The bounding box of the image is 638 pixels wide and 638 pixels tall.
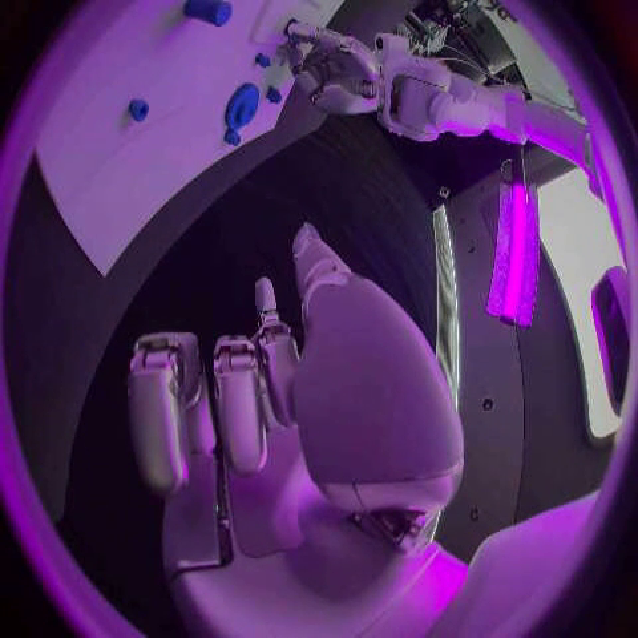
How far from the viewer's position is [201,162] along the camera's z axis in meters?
0.205

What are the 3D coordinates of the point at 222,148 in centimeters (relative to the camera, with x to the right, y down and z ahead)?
(-15.1, -22.5, 22.6)

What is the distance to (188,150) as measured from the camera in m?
0.163

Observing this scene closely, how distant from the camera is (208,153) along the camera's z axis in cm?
20.4

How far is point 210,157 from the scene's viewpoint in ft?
0.711

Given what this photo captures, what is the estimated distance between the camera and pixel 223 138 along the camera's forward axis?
0.211m

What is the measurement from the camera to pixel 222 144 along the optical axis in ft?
0.716

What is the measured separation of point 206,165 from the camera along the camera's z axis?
0.723ft

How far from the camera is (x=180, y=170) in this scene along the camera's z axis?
175 mm

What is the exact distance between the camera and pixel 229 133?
0.204 m
